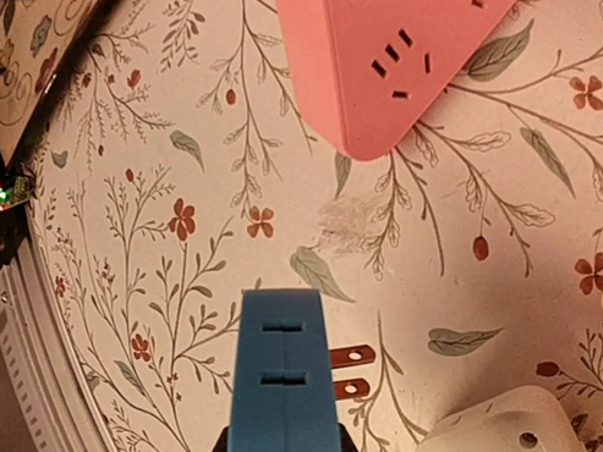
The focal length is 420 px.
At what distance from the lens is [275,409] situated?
0.204 feet

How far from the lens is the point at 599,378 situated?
0.368 ft

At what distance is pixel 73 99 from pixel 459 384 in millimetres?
291

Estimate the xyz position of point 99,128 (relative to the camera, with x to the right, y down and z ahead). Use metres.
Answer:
(-0.128, -0.062, 0.239)

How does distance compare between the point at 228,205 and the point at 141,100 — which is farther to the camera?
the point at 141,100

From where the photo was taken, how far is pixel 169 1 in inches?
8.54

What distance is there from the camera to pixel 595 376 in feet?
0.372

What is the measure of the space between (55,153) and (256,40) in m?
0.180

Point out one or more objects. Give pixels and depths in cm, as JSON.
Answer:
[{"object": "blue plug", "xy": [281, 408], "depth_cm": 6.2}]

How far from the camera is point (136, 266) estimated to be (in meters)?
0.215

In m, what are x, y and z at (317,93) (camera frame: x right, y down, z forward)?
(0.005, -0.040, 0.121)

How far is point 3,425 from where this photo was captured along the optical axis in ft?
1.023

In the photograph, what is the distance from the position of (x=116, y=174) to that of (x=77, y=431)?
186 mm

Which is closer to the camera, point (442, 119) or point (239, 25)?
point (442, 119)

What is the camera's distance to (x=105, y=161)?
0.233 meters

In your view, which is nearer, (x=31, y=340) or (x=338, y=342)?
(x=338, y=342)

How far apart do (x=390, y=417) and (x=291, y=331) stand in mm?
93

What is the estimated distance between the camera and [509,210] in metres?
0.132
